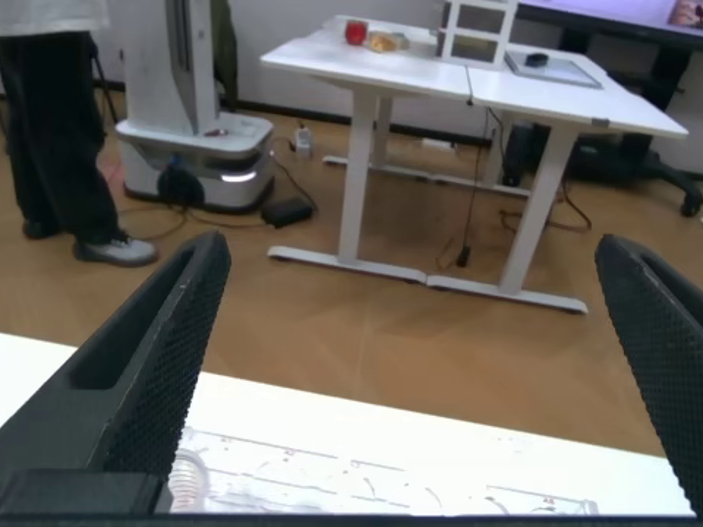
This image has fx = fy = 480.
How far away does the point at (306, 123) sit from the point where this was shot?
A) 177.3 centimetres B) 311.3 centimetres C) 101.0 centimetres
B) 311.3 centimetres
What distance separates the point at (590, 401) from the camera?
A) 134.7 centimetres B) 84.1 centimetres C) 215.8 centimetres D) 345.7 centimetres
A) 134.7 centimetres
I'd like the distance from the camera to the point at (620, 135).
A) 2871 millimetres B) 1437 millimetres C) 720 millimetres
A) 2871 millimetres
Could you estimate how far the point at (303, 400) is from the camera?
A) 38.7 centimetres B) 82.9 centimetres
A) 38.7 centimetres
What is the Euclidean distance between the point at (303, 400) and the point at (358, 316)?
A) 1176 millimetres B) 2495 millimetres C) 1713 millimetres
A) 1176 millimetres
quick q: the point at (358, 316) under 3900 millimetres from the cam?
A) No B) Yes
B) Yes
